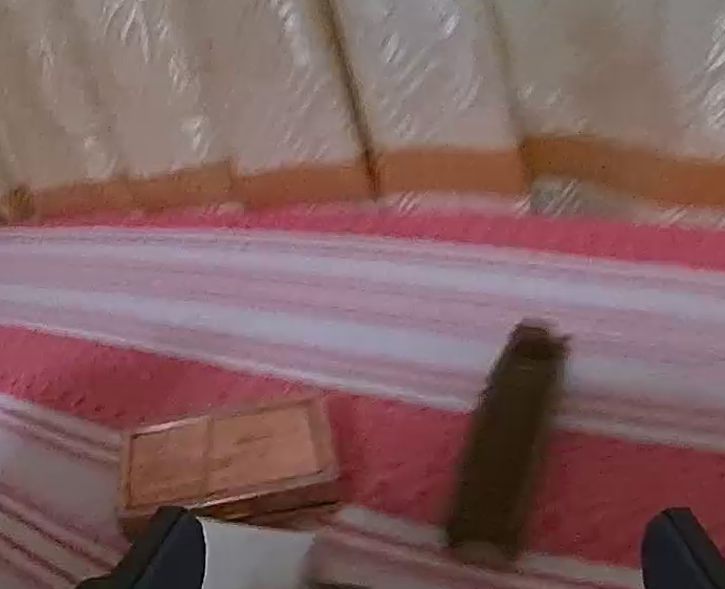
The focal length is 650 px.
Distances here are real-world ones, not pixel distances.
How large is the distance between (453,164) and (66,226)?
1.036 ft

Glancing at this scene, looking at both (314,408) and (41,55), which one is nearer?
(314,408)

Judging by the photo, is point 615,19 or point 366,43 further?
point 366,43

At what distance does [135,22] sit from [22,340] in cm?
21.2

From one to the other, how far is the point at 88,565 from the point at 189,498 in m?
0.05

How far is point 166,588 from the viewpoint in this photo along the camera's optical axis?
0.289ft

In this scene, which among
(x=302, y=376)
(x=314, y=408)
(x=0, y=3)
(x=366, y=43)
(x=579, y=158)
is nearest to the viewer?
(x=314, y=408)

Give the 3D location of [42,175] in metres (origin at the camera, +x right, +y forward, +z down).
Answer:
(-0.267, 0.484, -0.101)

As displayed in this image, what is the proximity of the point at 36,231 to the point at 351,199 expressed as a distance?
0.929 feet

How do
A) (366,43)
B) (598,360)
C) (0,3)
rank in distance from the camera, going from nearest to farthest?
(598,360), (366,43), (0,3)

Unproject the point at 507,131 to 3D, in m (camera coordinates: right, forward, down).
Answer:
(0.077, 0.335, -0.089)

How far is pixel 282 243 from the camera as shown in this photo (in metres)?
0.38

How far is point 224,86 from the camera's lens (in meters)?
0.38

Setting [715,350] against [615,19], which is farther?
[615,19]

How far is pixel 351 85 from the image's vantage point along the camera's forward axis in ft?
1.16

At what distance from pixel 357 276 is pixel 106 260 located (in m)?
0.19

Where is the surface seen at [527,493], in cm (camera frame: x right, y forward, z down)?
(4.7, 17.5, 5.7)

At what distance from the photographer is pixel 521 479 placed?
180 millimetres

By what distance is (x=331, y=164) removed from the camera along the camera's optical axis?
0.38 metres

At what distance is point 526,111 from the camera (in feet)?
1.15

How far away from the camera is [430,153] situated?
35.5 cm

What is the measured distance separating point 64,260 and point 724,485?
418 millimetres

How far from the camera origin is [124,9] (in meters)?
0.37
